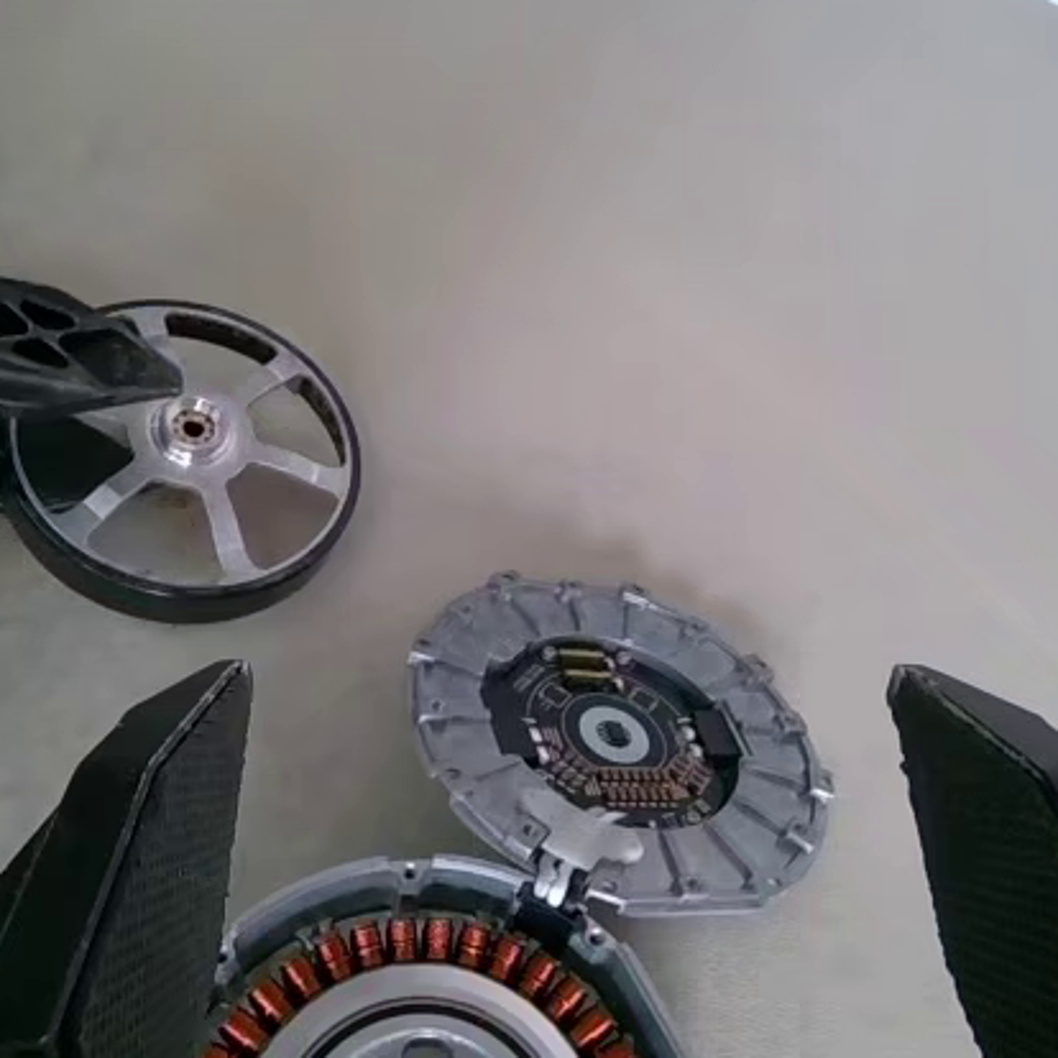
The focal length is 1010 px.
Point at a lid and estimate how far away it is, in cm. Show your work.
Position in the image: (606, 742)
Endpoints: (465, 593), (771, 898)
Span in the image = √((771 - 465)² + (898 - 593)²) = 432 px
Actual span ≈ 8.8 cm
Distance = focal length · actual span / span in the image = 1010 · 8.8 / 432 = 20.6 cm
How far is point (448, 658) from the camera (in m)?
0.211
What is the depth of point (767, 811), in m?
0.197
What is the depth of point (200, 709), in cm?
9.1
